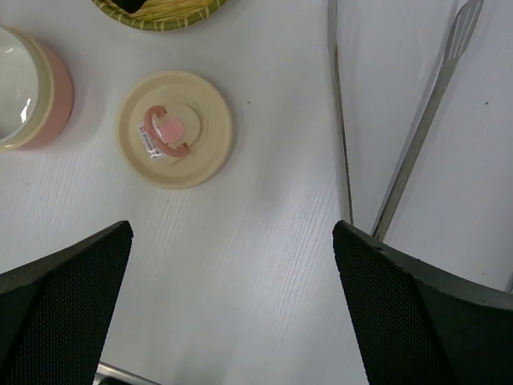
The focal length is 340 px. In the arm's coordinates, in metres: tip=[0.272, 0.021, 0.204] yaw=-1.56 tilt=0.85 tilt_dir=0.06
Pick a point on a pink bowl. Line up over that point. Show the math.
Pink bowl: pixel (7, 84)
Spot straight below the gripper: (242, 197)
Error right in the image: about -0.242 m
Error up in the image: about 0.113 m
Image right, in the arm's axes = (cos(yaw), sin(yaw)) = (cos(-1.56), sin(-1.56)) = (0.011, -1.000)
Image up, in the arm's axes = (-sin(yaw), cos(yaw)) = (1.000, 0.011)
Move = error right * image right + error up * image up = -0.242 * (0.011, -1.000) + 0.113 * (1.000, 0.011) = (0.110, 0.243) m
Target = tip + move = (0.272, 0.021) + (0.110, 0.243) = (0.382, 0.264) m
Distance to move = sqrt(0.110^2 + 0.243^2) = 0.267 m
Lined up before the move (within 0.02 m)? 0.267 >= 0.02, so no
